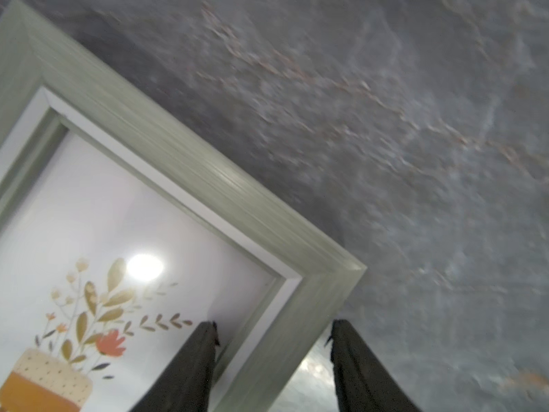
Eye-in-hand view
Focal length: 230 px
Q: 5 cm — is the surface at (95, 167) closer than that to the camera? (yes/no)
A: no
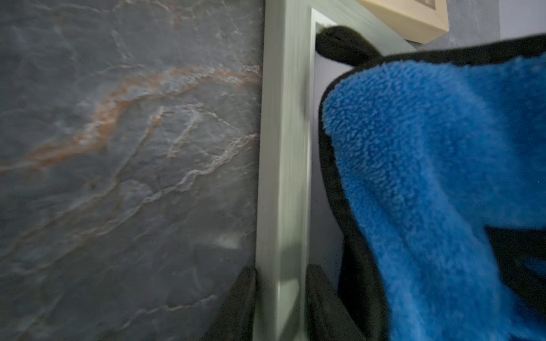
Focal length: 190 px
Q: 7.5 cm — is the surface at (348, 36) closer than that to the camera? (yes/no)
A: no
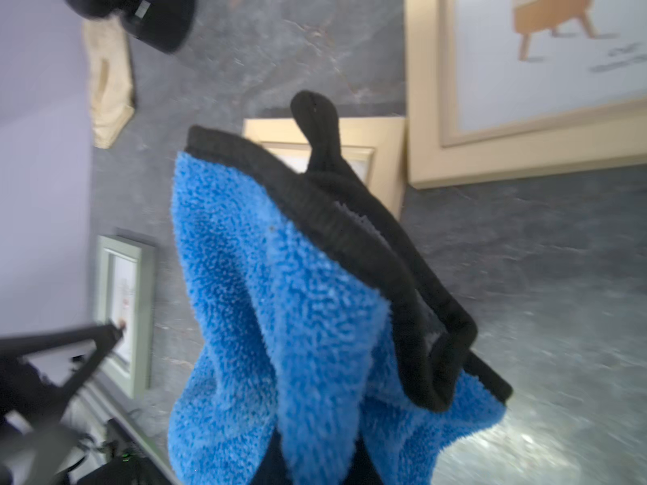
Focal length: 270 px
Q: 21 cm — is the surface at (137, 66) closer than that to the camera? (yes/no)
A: no
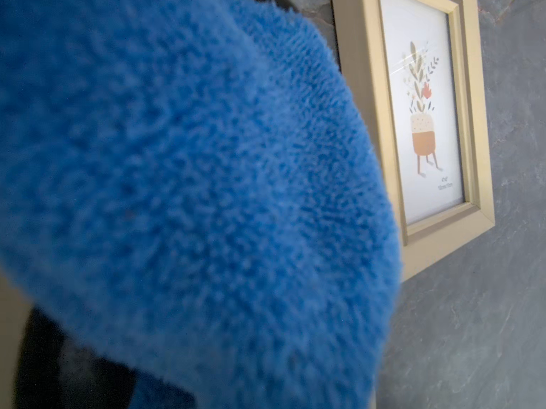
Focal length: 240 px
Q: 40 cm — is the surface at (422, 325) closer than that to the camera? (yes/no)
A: yes
